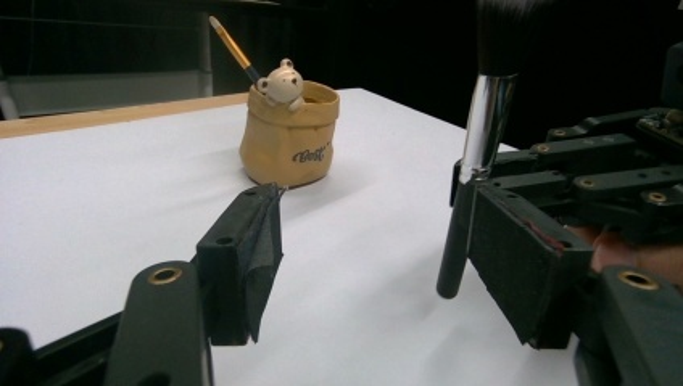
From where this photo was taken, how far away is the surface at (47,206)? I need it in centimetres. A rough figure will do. 24
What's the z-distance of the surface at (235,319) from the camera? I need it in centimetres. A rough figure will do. 7
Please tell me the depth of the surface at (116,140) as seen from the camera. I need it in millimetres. 339
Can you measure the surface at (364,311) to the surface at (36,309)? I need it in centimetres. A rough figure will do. 17
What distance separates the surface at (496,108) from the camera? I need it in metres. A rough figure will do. 0.13
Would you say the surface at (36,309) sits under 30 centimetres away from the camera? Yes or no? Yes.
